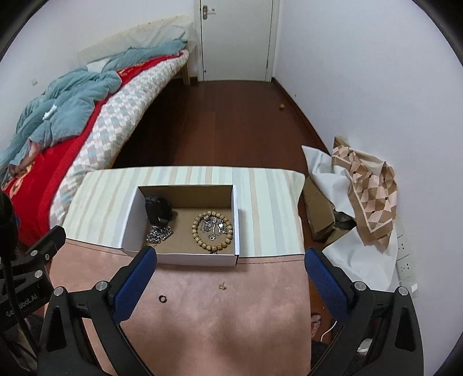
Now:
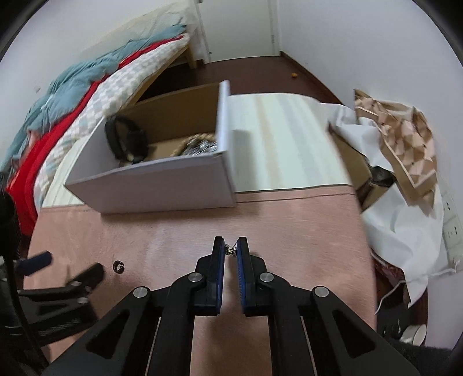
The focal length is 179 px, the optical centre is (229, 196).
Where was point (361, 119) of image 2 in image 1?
[335, 167]
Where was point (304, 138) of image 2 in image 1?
[280, 219]
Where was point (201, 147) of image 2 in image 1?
[212, 221]
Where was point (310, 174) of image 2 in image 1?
[279, 247]
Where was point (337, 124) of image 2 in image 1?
[313, 171]
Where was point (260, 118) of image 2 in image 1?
[252, 198]
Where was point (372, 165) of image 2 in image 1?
[337, 210]
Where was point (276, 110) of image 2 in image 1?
[264, 190]
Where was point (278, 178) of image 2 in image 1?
[260, 248]
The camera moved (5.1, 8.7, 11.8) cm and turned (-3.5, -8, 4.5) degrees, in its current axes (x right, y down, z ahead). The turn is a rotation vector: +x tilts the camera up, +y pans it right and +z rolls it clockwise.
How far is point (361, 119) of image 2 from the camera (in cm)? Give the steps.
In image 1: (335, 167)
Lens distortion: too large to triangulate
Estimated depth ≈ 50.5 cm
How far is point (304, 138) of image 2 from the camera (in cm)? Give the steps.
In image 1: (280, 219)
Lens distortion: too large to triangulate
Estimated depth ≈ 20.1 cm
